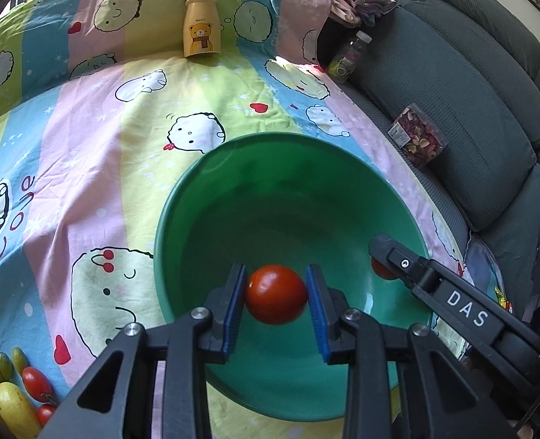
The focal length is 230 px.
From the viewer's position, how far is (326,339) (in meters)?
0.07

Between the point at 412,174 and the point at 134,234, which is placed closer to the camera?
the point at 134,234

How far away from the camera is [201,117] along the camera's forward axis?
0.24 meters

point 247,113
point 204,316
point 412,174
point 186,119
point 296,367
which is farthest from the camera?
point 412,174

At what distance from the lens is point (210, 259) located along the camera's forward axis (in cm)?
17.6

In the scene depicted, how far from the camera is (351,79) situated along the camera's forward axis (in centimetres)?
51.2

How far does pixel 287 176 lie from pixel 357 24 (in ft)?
1.73

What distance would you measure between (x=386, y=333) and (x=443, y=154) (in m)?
0.53

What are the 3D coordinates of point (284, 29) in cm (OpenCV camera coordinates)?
(2.8, -44.6, 40.3)

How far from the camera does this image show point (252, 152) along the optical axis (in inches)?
6.77

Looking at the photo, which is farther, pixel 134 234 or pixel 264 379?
pixel 134 234

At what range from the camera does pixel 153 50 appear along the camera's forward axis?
294 mm

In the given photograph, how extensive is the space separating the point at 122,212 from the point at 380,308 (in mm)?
246

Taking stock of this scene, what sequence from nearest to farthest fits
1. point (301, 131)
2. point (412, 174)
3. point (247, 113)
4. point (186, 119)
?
point (186, 119), point (247, 113), point (301, 131), point (412, 174)

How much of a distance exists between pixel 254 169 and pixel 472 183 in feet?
1.73

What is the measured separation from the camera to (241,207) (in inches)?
8.02

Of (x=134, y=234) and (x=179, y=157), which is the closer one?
(x=134, y=234)

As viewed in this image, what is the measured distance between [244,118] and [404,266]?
0.25 m

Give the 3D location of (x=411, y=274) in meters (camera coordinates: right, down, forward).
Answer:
(0.075, 0.030, 0.103)

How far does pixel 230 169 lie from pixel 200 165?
3.7 cm

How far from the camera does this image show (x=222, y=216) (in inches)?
7.52

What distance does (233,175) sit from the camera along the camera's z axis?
17.8cm

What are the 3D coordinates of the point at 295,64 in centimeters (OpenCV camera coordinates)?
(5.8, -37.9, 46.4)
